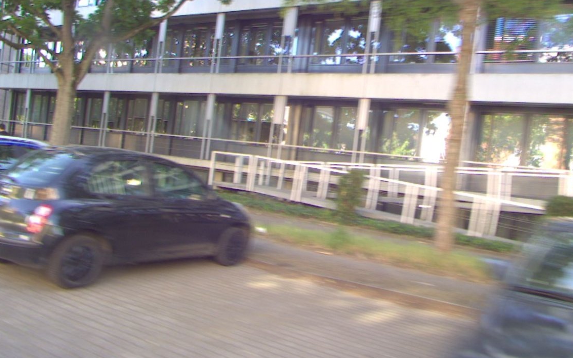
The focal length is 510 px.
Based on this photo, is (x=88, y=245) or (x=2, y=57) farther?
(x=2, y=57)

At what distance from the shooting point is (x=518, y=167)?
15464 mm

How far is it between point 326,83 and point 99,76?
46.6 feet

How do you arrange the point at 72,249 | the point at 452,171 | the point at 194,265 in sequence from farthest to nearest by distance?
the point at 452,171
the point at 194,265
the point at 72,249

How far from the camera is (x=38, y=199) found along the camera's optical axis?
5.57m

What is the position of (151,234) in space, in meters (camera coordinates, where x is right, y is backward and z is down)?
(-1.64, -6.34, 0.66)

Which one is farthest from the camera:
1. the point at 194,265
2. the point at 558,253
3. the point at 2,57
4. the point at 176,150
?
the point at 2,57

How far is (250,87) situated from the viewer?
2191 centimetres

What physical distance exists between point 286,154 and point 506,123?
912cm

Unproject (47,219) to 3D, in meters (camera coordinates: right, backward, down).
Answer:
(-2.43, -5.39, 0.41)

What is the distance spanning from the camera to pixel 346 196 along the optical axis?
13.6 m

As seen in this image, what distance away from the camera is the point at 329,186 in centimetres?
1718

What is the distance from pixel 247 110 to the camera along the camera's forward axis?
77.6ft

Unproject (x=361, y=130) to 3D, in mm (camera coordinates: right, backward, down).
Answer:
(2818, -18745, -1754)

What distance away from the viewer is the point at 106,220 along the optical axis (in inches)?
231

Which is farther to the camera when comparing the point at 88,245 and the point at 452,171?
the point at 452,171

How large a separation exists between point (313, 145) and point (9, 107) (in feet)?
78.1

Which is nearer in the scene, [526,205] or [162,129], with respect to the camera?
[526,205]

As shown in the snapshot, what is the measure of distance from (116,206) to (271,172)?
14930 mm

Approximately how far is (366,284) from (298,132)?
15265 millimetres

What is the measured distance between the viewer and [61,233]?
542 cm

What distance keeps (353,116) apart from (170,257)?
48.5 ft

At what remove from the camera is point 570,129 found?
1574 cm
